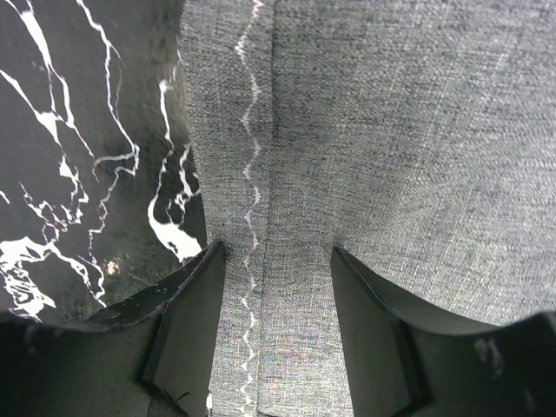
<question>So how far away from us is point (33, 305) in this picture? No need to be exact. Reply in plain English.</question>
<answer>I'd estimate 7 inches.</answer>
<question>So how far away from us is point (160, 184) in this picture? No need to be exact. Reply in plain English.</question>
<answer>I'd estimate 6 inches.</answer>
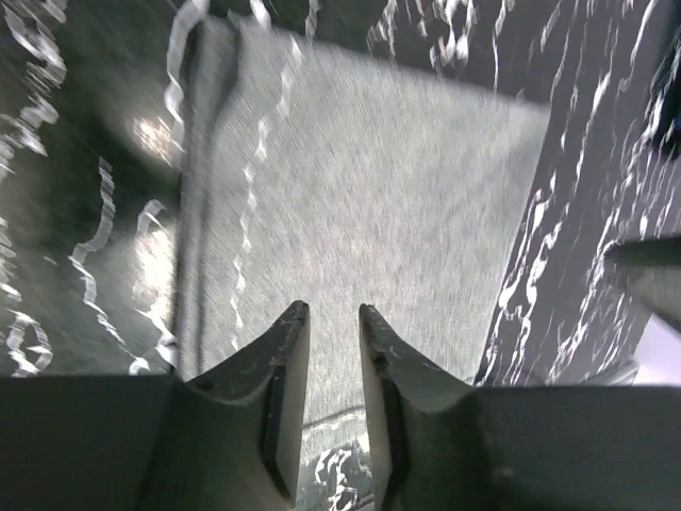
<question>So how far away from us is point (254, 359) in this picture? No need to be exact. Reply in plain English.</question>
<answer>I'd estimate 4 inches.</answer>
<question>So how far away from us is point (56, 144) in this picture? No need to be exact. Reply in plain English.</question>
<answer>I'd estimate 6 inches.</answer>
